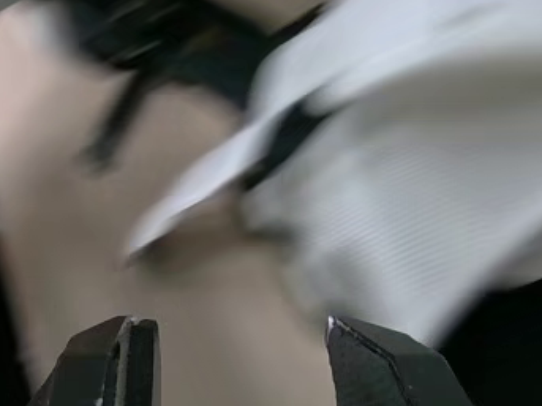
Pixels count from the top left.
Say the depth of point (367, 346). 8.4 cm.
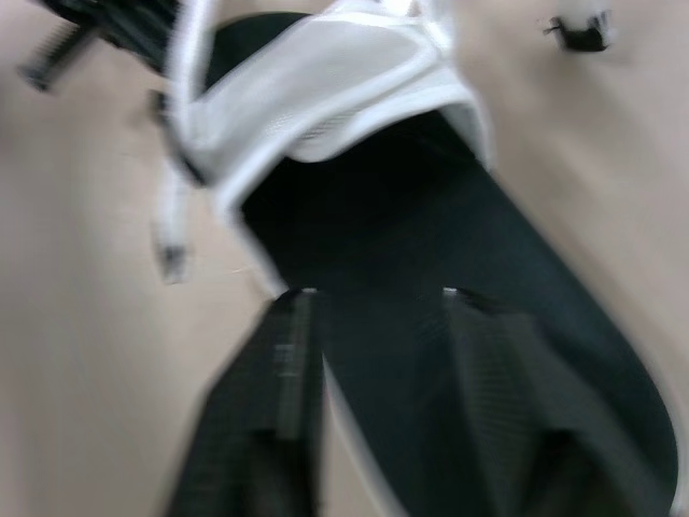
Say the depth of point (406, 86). 13.7 cm.
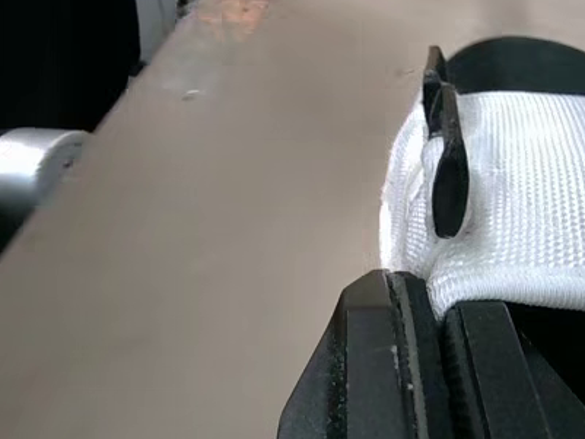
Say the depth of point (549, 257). 7.6 cm.
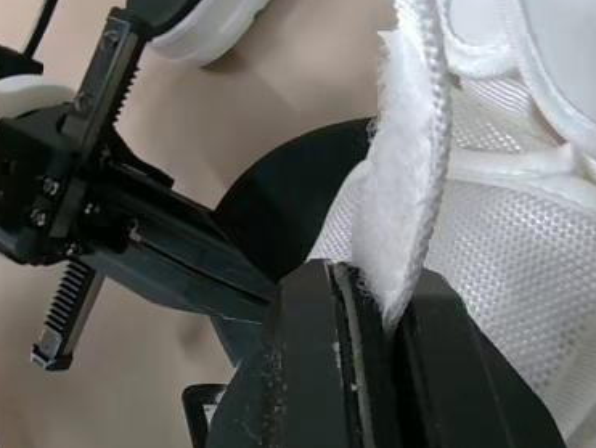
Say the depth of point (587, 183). 12.2 cm.
